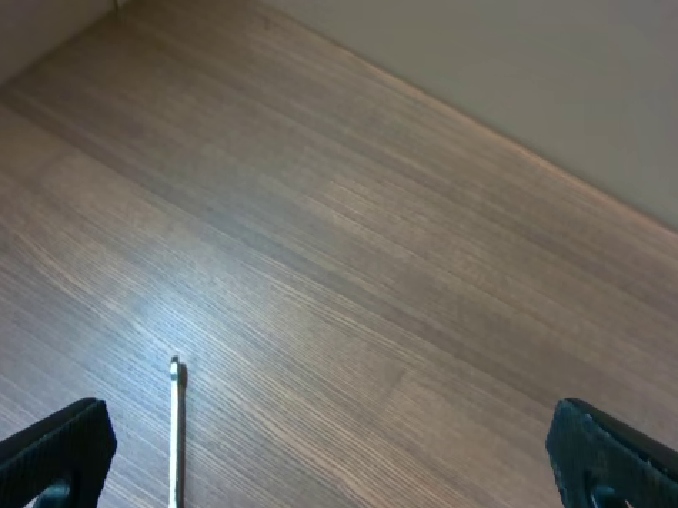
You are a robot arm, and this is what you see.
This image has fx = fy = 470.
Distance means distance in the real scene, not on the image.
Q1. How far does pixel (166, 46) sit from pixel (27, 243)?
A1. 25.8 cm

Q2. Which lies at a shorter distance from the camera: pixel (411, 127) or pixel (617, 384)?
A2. pixel (617, 384)

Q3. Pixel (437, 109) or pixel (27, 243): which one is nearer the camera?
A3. pixel (27, 243)

